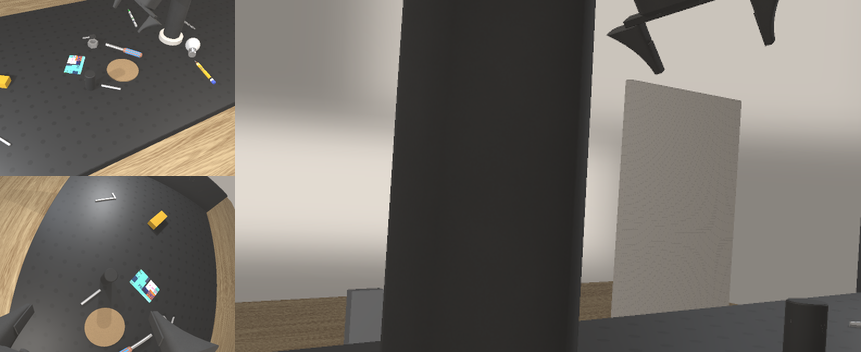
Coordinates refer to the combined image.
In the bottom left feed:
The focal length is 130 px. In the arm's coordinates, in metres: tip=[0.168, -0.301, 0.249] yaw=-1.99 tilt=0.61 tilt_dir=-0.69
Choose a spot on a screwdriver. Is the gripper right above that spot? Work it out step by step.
Screwdriver: at (127, 350)
Going straight down, the gripper lands at: (82, 304)
Offset right in the picture ≈ 0.118 m
Offset up in the picture ≈ -0.122 m
Picture right, in the arm's axes = (cos(yaw), sin(yaw)) = (cos(-1.99), sin(-1.99)) = (-0.407, -0.913)
Picture up, in the arm's axes = (-sin(yaw), cos(yaw)) = (0.913, -0.407)
Move = offset right × picture right + offset up × picture up = 0.118 × (-0.407, -0.913) + (-0.122) × (0.913, -0.407) = (-0.159, -0.058) m
New position = tip + move = (0.168, -0.301) + (-0.159, -0.058) = (0.009, -0.359) m
Length of the move = √((-0.159)² + (-0.058)²) = 0.169 m
Lined up (within 0.02 m)? 0.169 ≥ 0.02, so no
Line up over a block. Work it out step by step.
Block: at (156, 220)
Going straight down, the gripper lands at: (82, 304)
Offset right in the picture ≈ 0.227 m
Offset up in the picture ≈ 0.282 m
Picture right, in the arm's axes = (cos(yaw), sin(yaw)) = (cos(-1.99), sin(-1.99)) = (-0.407, -0.913)
Picture up, in the arm's axes = (-sin(yaw), cos(yaw)) = (0.913, -0.407)
Move = offset right × picture right + offset up × picture up = 0.227 × (-0.407, -0.913) + 0.282 × (0.913, -0.407) = (0.165, -0.322) m
New position = tip + move = (0.168, -0.301) + (0.165, -0.322) = (0.333, -0.623) m
Length of the move = √(0.165² + (-0.322)²) = 0.362 m
Lined up to begin with (within 0.02 m)? 0.362 ≥ 0.02, so no
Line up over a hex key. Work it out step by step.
Hex key: at (107, 199)
Going straight down, the gripper lands at: (82, 304)
Offset right in the picture ≈ 0.052 m
Offset up in the picture ≈ 0.344 m
Picture right, in the arm's axes = (cos(yaw), sin(yaw)) = (cos(-1.99), sin(-1.99)) = (-0.407, -0.913)
Picture up, in the arm's axes = (-sin(yaw), cos(yaw)) = (0.913, -0.407)
Move = offset right × picture right + offset up × picture up = 0.052 × (-0.407, -0.913) + 0.344 × (0.913, -0.407) = (0.293, -0.187) m
New position = tip + move = (0.168, -0.301) + (0.293, -0.187) = (0.461, -0.488) m
Length of the move = √(0.293² + (-0.187)²) = 0.348 m
Lined up to begin with (within 0.02 m)? 0.348 ≥ 0.02, so no
